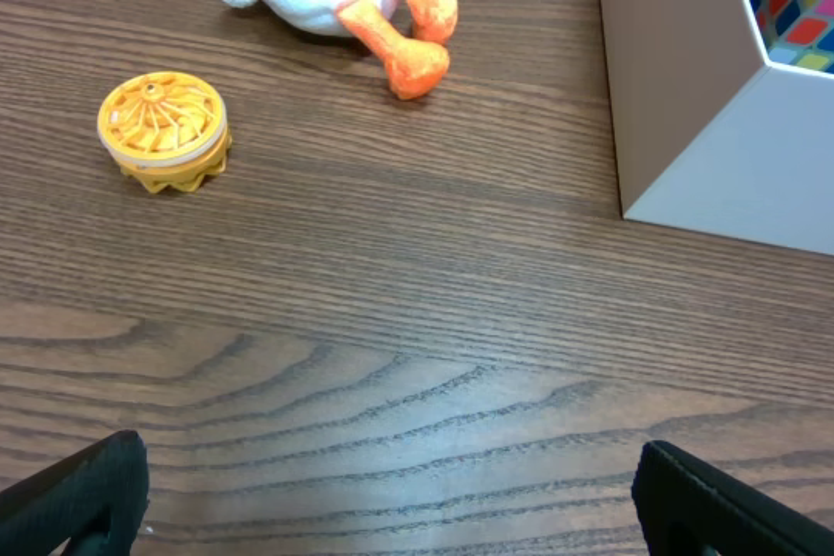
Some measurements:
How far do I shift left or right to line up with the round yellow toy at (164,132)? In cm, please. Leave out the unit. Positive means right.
-9.3
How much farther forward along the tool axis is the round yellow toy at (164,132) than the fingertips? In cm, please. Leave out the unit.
13.6
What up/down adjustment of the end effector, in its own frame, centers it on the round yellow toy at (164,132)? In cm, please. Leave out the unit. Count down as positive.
-3.7
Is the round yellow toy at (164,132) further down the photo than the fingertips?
no
